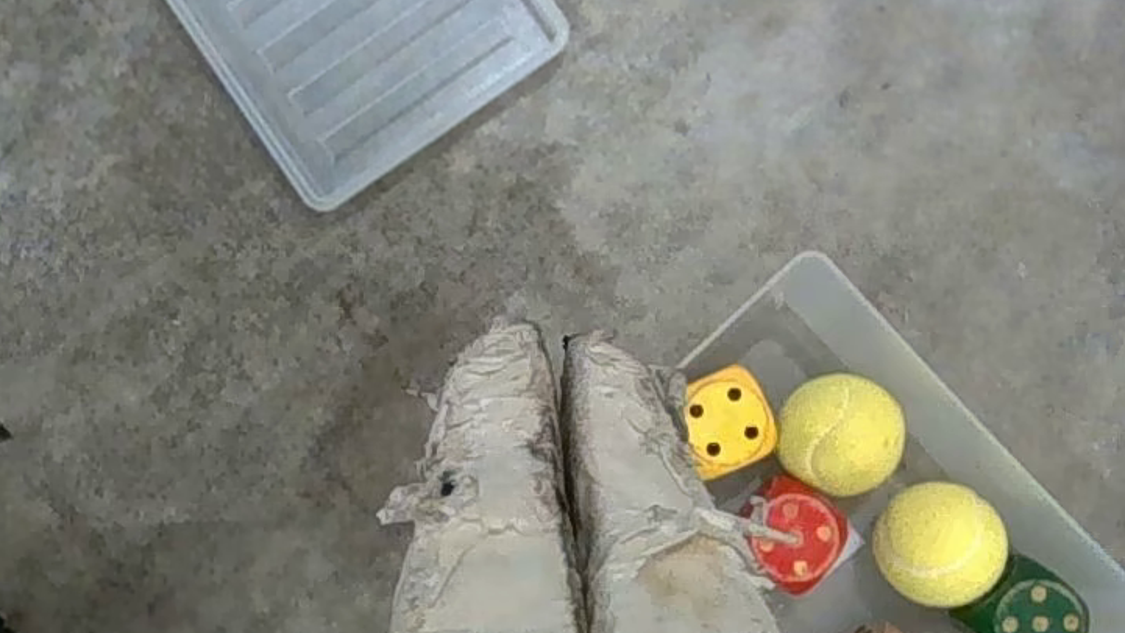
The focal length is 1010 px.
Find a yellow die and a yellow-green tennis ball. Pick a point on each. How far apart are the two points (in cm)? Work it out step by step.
Yellow die: at (731, 421), depth ≈ 51.5 cm
Yellow-green tennis ball: at (841, 421), depth ≈ 50.7 cm
Offset in the image plane ≈ 5.4 cm
Depth offset = 51.5 - 50.7 = 0.8 cm
Distance = sqrt(offset in the image plane^2 + depth offset^2) = sqrt(5.4^2 + 0.8^2) = 5.5 cm
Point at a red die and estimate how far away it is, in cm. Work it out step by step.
Pixel: (793, 510)
Opposite edges: (758, 498), (831, 571)
Span in pixels = sqrt((831 - 758)^2 + (571 - 498)^2) = 103 px
Actual span ≈ 5.2 cm
Distance from the camera = focal length * actual span / span in pixels = 1010 * 5.2 / 103 = 51.0 cm
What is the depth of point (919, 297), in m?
0.564
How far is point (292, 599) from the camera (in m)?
0.584
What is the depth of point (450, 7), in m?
0.582
